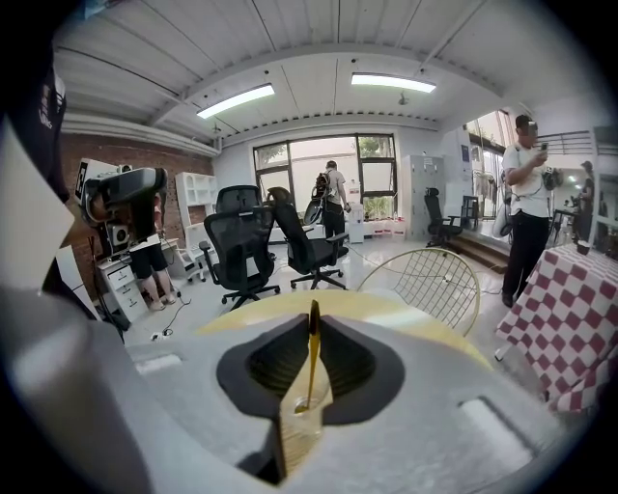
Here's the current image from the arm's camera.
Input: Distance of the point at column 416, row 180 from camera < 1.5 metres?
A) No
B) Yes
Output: A
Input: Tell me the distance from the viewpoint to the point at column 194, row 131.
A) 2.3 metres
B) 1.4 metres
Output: A
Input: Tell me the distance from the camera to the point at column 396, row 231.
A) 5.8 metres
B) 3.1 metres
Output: B
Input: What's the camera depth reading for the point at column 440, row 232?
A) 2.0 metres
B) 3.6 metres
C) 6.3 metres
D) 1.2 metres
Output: A
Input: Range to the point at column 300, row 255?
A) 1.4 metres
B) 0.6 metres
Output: A
